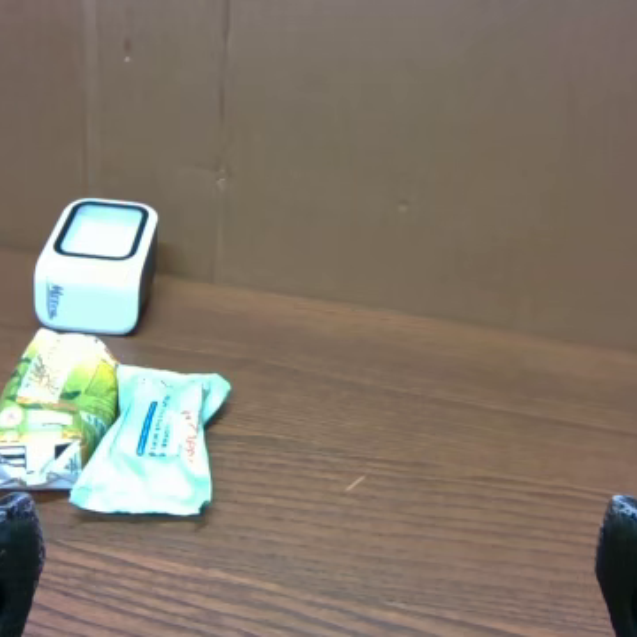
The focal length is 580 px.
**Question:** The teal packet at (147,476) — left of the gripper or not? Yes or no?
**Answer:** Yes.

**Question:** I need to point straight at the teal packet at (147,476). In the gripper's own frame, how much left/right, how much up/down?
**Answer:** Left 9.8 cm / down 14.9 cm.

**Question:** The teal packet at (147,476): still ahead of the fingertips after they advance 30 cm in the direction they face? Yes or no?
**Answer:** No.

